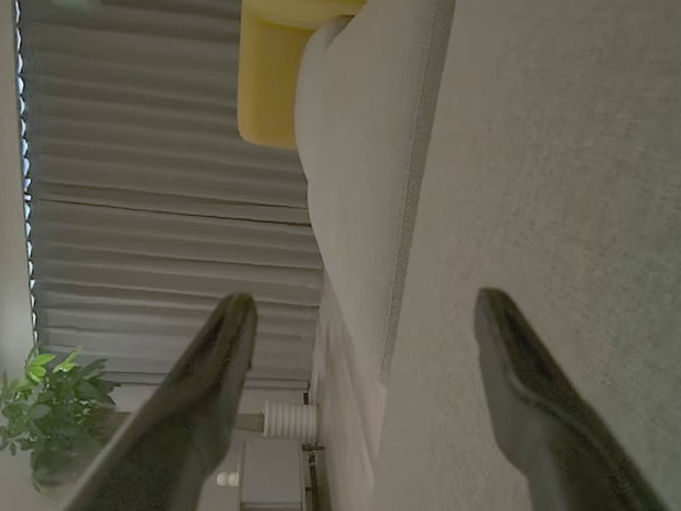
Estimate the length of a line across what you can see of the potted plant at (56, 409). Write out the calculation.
Physical span: about 73.8 cm
Opposite edges: (11, 452), (104, 364)
Apparent span = sqrt((104 - 11)^2 + (452 - 364)^2) = 128 px
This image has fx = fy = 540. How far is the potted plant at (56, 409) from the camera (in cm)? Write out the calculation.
Depth = focal length * physical span / apparent span = 540 * 73.8 / 128 = 311.3 cm
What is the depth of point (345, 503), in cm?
249.3
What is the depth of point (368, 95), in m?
0.728
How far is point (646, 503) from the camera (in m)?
0.064
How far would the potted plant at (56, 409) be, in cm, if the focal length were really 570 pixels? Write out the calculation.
Depth = focal length * physical span / apparent span = 570 * 73.8 / 128 = 328.6 cm
